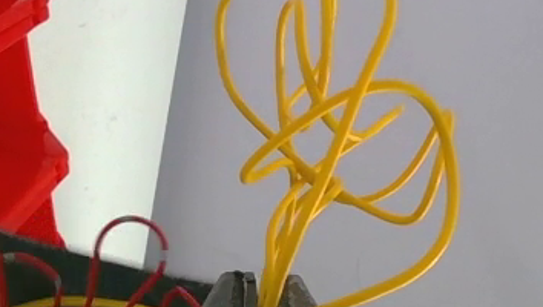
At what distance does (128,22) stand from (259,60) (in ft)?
0.719

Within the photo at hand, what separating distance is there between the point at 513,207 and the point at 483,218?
4.0 cm

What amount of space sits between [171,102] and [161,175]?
0.107 metres

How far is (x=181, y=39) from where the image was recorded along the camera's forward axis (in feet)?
3.123

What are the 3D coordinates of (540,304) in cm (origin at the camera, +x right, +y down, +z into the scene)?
(35.9, 20.2, 87.1)

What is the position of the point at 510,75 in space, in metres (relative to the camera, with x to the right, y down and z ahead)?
(0.306, -0.098, 0.860)

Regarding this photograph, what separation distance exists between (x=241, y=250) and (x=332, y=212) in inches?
5.71

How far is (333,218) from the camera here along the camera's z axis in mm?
921

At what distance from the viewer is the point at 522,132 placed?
2.825 feet

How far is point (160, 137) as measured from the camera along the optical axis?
95.1 cm

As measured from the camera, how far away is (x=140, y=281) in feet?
0.651

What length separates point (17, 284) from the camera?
19.9 centimetres

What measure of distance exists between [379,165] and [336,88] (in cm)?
12.2

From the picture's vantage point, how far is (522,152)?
86.3cm

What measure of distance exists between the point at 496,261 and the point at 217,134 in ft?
1.377

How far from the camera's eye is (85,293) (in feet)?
0.645

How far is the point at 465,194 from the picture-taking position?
0.881 meters

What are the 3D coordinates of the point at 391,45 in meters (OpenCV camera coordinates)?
(0.159, -0.141, 0.889)
